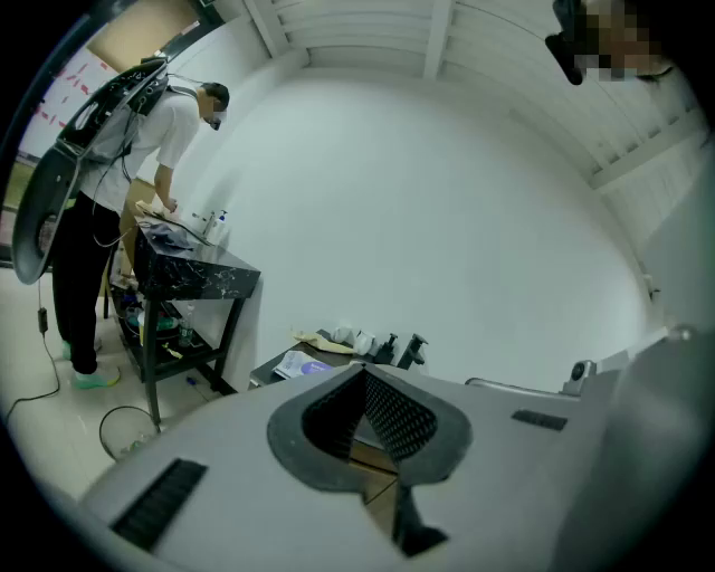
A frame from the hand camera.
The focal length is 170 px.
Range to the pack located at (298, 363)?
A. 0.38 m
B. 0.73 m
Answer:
A.
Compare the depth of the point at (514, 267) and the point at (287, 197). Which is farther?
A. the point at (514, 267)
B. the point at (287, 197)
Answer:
B.
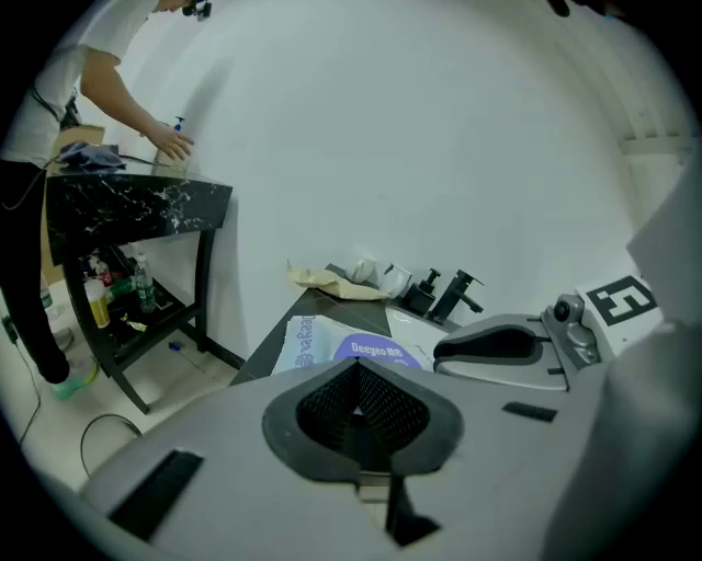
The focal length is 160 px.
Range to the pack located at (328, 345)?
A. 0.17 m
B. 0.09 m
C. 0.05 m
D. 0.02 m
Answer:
A.
